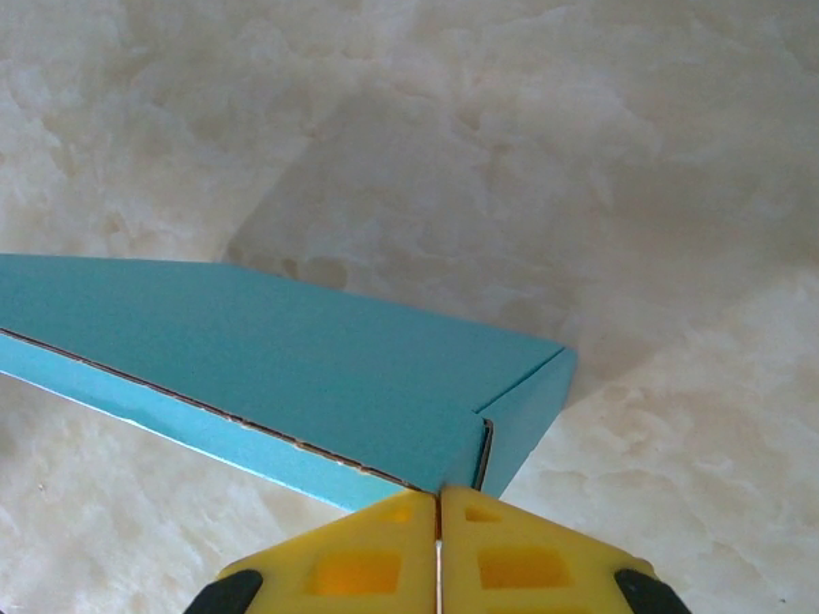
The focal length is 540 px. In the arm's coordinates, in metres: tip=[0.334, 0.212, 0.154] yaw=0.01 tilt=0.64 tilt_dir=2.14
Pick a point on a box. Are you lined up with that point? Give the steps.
Box: pixel (301, 360)
Where the gripper would land if it went straight down: (491, 474)
Gap right in the image ≈ -0.045 m
Gap up in the image ≈ 0.026 m
Image right, in the arm's axes = (cos(yaw), sin(yaw)) = (cos(0.01), sin(0.01)) = (1.000, 0.010)
Image up, in the arm's axes = (-sin(yaw), cos(yaw)) = (-0.010, 1.000)
Move = gap right × image right + gap up × image up = -0.045 × (1.000, 0.010) + 0.026 × (-0.010, 1.000) = (-0.045, 0.026) m
New position = tip + move = (0.334, 0.212) + (-0.045, 0.026) = (0.289, 0.238) m
Distance to move = √((-0.045)² + 0.026²) = 0.052 m
Lined up (within 0.02 m)? 0.052 ≥ 0.02, so no
